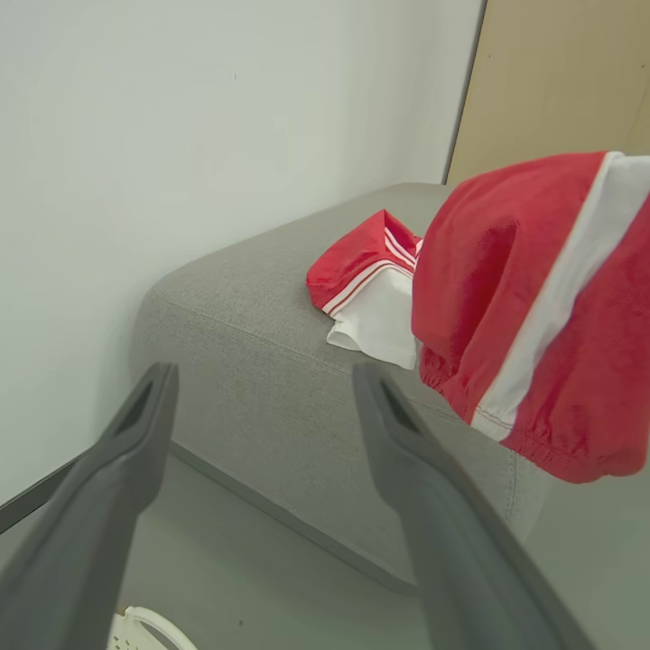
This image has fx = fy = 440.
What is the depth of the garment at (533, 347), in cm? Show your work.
True span ≈ 17.5 cm
Endpoints: (518, 452), (562, 155)
Span in pixels = √((562 - 518)² + (452 - 155)²) = 300 px
Distance from the camera = focal length · true span / span in pixels = 440 · 17.5 / 300 = 25.7 cm
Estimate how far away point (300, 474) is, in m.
0.522
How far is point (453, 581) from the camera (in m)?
0.062
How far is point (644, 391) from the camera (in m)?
0.217
